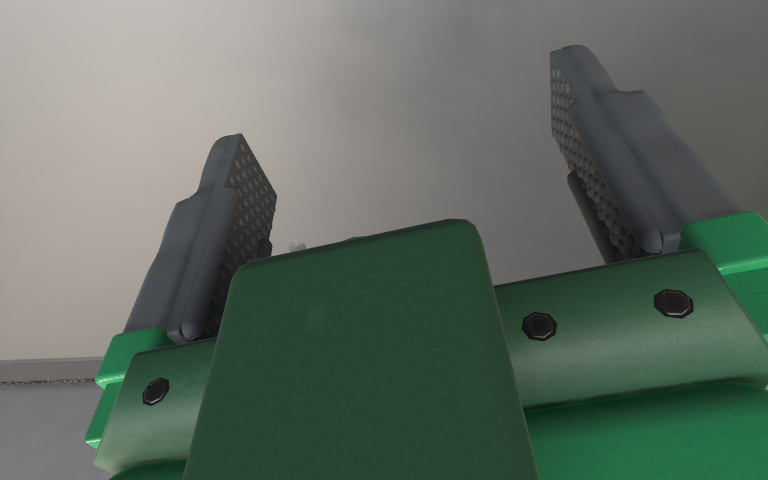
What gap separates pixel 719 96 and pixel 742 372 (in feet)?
0.835

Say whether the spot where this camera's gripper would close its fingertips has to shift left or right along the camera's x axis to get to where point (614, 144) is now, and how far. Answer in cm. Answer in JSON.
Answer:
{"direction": "right", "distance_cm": 4.5}

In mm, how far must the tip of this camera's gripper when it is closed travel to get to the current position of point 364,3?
92

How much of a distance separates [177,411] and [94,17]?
0.685 ft

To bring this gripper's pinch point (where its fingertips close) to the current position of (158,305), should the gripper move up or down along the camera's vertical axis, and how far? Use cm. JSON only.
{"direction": "down", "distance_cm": 4.9}

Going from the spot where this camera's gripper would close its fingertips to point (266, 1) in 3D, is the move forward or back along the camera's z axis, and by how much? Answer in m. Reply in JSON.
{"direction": "forward", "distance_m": 0.056}

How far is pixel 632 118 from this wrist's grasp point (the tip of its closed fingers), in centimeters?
7.0

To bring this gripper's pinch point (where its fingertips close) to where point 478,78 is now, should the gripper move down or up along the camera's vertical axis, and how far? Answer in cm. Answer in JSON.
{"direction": "up", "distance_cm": 4.6}

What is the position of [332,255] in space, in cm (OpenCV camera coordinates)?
(-0.6, 0.2, 5.7)

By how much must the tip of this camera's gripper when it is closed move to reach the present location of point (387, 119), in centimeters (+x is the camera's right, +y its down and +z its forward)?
(-0.3, -2.9, 10.1)

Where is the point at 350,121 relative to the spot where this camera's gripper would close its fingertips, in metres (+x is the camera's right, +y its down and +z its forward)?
(-0.022, -0.028, 0.101)

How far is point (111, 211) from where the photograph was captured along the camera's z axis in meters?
0.294

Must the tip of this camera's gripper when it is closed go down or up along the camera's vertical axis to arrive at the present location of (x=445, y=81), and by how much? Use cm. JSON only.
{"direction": "up", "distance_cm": 4.5}

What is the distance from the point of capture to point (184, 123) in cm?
25.2

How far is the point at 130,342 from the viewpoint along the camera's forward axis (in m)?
0.099

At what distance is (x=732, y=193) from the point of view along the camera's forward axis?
0.305m

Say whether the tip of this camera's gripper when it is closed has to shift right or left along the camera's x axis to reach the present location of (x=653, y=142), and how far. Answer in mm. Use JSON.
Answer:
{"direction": "right", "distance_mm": 52}

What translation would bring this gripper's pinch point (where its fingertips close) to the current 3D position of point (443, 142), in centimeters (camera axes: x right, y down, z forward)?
(2.9, -1.9, 11.3)

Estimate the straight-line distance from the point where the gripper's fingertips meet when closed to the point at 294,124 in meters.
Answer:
0.117

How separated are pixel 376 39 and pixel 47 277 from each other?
283mm
